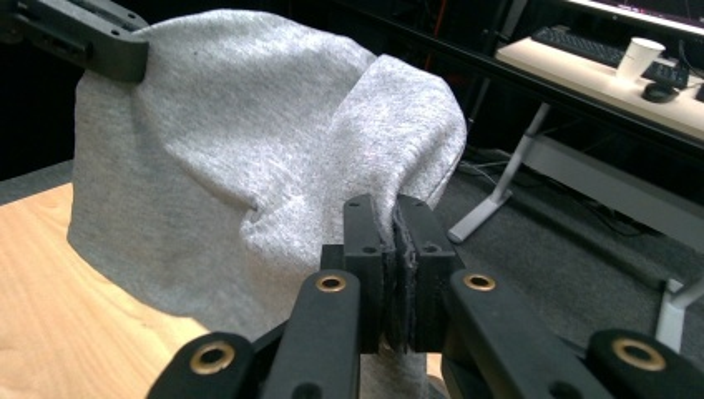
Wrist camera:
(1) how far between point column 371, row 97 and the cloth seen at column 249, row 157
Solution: 0.063 meters
